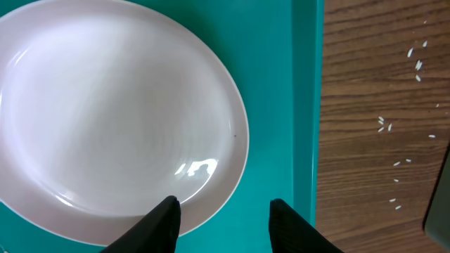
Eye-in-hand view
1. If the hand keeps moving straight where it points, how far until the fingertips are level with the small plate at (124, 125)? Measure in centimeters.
8.4 cm
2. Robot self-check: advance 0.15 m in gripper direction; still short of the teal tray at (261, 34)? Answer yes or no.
No
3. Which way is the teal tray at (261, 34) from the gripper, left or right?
Right
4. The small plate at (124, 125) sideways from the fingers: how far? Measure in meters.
0.076 m to the left
